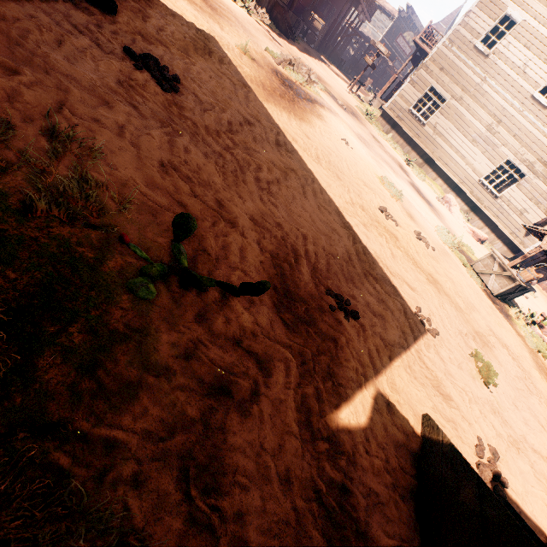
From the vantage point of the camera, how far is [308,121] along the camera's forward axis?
7.74 meters

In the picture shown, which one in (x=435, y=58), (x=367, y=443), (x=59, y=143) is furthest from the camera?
(x=435, y=58)

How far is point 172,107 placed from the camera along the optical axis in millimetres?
3512

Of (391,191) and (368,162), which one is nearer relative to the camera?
(391,191)

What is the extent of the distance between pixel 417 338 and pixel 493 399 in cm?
163

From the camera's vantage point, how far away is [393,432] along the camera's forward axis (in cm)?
251

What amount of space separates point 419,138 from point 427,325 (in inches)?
668

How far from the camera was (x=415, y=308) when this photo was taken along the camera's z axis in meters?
4.50

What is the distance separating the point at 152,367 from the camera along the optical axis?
1439 mm

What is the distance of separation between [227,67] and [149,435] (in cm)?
738

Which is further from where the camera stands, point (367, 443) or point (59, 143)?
point (367, 443)

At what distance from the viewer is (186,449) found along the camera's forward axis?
4.37ft

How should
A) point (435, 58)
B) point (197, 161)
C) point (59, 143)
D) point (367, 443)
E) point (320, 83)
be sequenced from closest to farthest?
point (59, 143)
point (367, 443)
point (197, 161)
point (320, 83)
point (435, 58)

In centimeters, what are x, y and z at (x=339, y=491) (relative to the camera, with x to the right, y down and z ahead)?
(42, 138, 174)

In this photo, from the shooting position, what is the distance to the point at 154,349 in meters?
1.50

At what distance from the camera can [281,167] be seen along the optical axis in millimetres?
4703

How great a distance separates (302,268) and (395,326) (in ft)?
5.65

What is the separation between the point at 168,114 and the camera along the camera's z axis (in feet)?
10.9

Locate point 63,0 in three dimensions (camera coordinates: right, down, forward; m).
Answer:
(-2.86, -3.72, 3.73)

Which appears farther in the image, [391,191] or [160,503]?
[391,191]

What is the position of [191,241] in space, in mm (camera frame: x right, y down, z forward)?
(-649, -255, 2176)

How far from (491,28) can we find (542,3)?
74.3 inches

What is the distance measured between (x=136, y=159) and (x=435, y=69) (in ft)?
66.0
